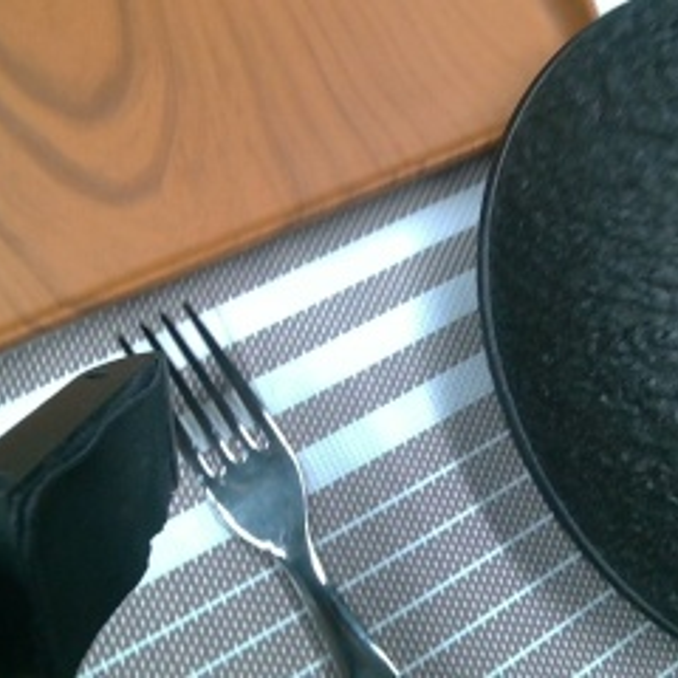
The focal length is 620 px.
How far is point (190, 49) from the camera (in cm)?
17.9
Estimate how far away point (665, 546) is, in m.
0.155
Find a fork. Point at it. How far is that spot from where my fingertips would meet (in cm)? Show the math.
Where the fingertips would meet: pixel (437, 386), depth ≈ 11.2 cm
Fork: pixel (247, 464), depth ≈ 15.8 cm
Forward = object depth - fingertip depth = 15.8 - 11.2 = 4.6 cm
Right of the fingertips ≈ -4.5 cm
Down from the fingertips ≈ 2.4 cm
Total distance = √(forward² + right² + down²) = √(4.6² + (-4.5)² + 2.4²) = 6.9 cm
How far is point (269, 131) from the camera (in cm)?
17.7
